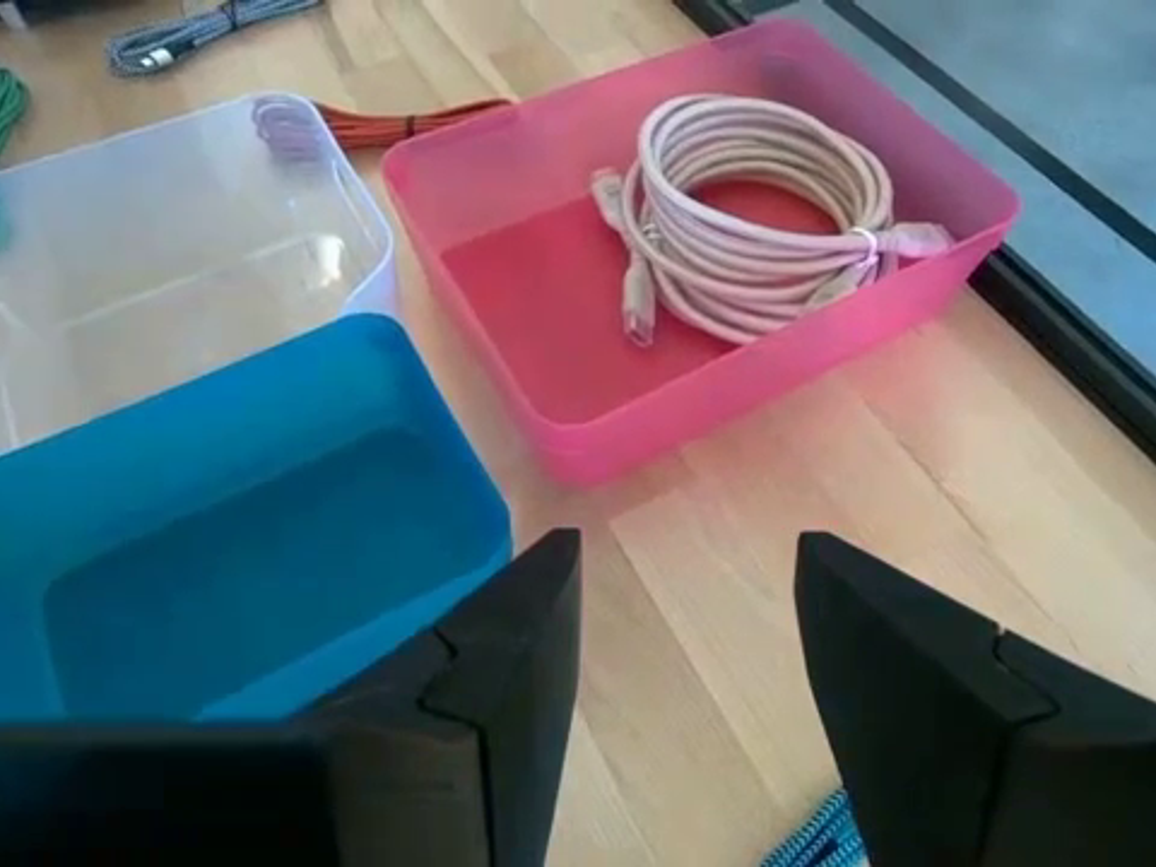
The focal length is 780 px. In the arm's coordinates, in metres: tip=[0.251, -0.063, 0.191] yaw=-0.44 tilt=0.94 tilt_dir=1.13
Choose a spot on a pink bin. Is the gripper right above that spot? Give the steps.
Pink bin: pixel (516, 244)
Where the gripper would land: (650, 796)
Gap right in the image ≈ -0.070 m
Gap up in the image ≈ 0.276 m
Image right, in the arm's axes = (cos(yaw), sin(yaw)) = (cos(-0.44), sin(-0.44)) = (0.905, -0.426)
Image up, in the arm's axes = (-sin(yaw), cos(yaw)) = (0.426, 0.905)
Move = gap right × image right + gap up × image up = -0.070 × (0.905, -0.426) + 0.276 × (0.426, 0.905) = (0.054, 0.280) m
New position = tip + move = (0.251, -0.063) + (0.054, 0.280) = (0.305, 0.217) m
Length of the move = √(0.054² + 0.280²) = 0.285 m
Lined up (within 0.02 m)? 0.285 ≥ 0.02, so no
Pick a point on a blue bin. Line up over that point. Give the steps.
Blue bin: pixel (174, 567)
Where the gripper would land: (650, 796)
Gap right in the image ≈ -0.200 m
Gap up in the image ≈ 0.086 m
Image right, in the arm's axes = (cos(yaw), sin(yaw)) = (cos(-0.44), sin(-0.44)) = (0.905, -0.426)
Image up, in the arm's axes = (-sin(yaw), cos(yaw)) = (0.426, 0.905)
Move = gap right × image right + gap up × image up = -0.200 × (0.905, -0.426) + 0.086 × (0.426, 0.905) = (-0.144, 0.163) m
New position = tip + move = (0.251, -0.063) + (-0.144, 0.163) = (0.107, 0.100) m
Length of the move = √((-0.144)² + 0.163²) = 0.217 m
Lined up already (within 0.02 m)? 0.217 ≥ 0.02, so no
